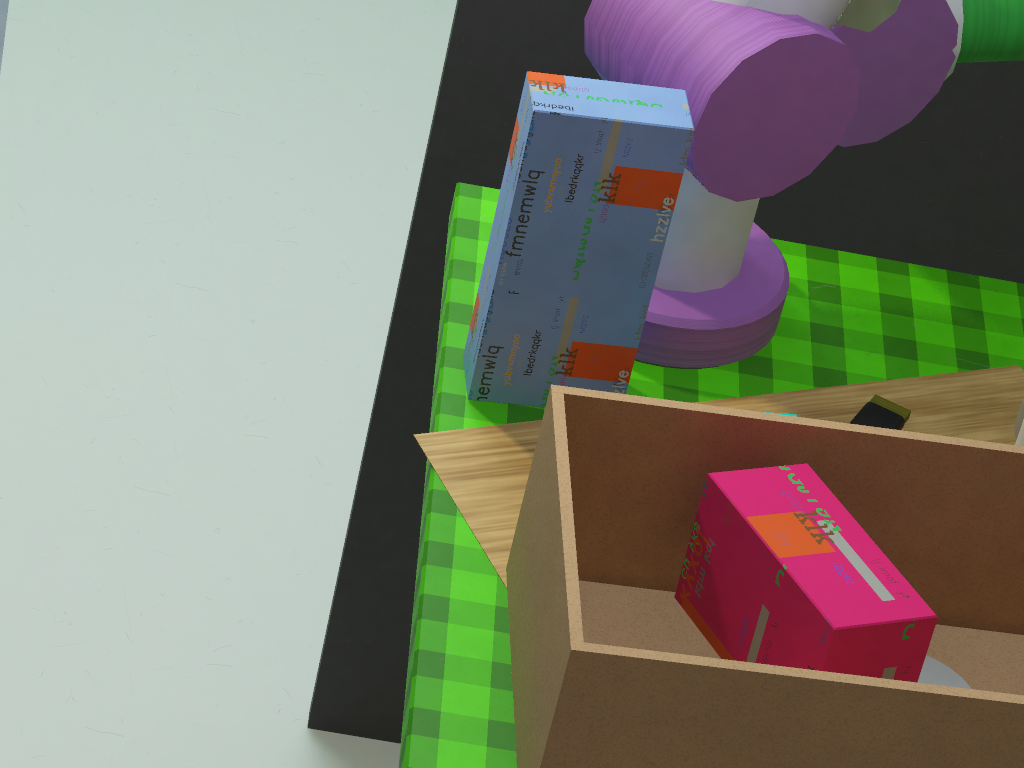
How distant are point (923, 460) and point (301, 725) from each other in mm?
957

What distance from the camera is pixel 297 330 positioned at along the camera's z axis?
3.039 meters

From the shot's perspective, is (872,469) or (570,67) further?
(570,67)

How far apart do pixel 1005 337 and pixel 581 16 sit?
37.4 cm

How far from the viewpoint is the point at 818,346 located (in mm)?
2038

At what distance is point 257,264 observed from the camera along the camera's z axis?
3.107 m

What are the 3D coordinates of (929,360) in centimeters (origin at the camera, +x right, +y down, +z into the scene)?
(24.3, -1.4, 204.8)

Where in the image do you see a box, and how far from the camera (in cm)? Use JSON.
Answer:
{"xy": [576, 237], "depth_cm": 187.1}

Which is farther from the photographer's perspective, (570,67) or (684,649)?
(570,67)

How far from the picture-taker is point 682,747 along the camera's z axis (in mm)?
1629

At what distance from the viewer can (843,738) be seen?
1629mm

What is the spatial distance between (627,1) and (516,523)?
0.301 m

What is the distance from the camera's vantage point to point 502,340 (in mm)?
1908

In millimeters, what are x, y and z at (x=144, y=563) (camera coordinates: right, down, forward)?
(-287, 140, 2754)

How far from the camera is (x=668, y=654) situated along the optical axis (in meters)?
1.601

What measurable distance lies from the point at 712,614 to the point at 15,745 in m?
0.957

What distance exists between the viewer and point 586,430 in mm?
1761

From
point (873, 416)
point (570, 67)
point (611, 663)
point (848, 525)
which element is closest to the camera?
point (611, 663)
